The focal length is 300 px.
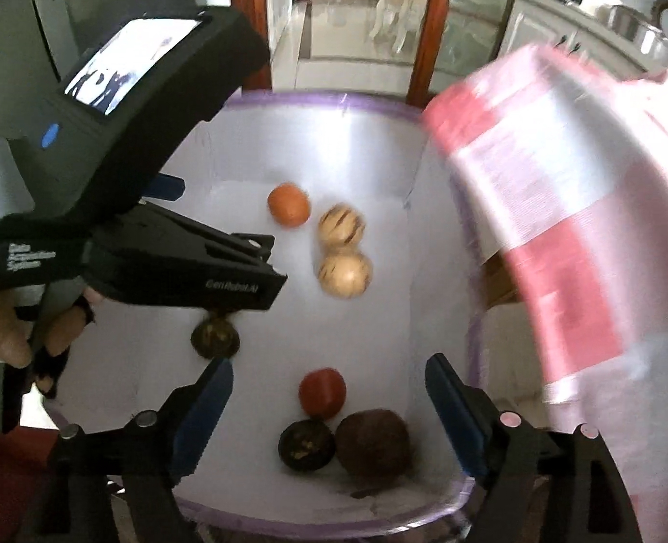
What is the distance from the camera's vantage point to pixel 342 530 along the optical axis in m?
0.093

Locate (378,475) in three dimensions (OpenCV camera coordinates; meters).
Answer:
(0.028, 0.125, 0.151)

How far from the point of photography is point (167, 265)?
0.244 ft

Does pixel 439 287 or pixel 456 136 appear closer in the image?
pixel 456 136

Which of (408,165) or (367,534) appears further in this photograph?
(408,165)

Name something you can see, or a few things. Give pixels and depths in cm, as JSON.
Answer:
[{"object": "brown fruit", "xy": [372, 443], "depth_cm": 15.8}, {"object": "red fruit", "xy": [322, 393], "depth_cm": 20.8}, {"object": "dark fruit", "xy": [306, 445], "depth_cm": 18.5}]

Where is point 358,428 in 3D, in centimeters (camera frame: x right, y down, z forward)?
(1.5, 9.7, 16.5)

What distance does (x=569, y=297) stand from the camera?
8.7cm

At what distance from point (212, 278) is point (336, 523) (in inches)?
4.66

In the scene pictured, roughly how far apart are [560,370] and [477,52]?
4.988 feet

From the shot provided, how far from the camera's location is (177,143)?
0.077m

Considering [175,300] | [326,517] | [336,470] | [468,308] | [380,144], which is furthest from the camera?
[380,144]

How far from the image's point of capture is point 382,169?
30.5 centimetres

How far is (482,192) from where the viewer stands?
0.389 ft

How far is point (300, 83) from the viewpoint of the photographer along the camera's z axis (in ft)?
4.603

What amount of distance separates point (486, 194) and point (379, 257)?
181mm

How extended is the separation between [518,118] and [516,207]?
0.046 m

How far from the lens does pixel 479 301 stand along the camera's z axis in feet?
0.481
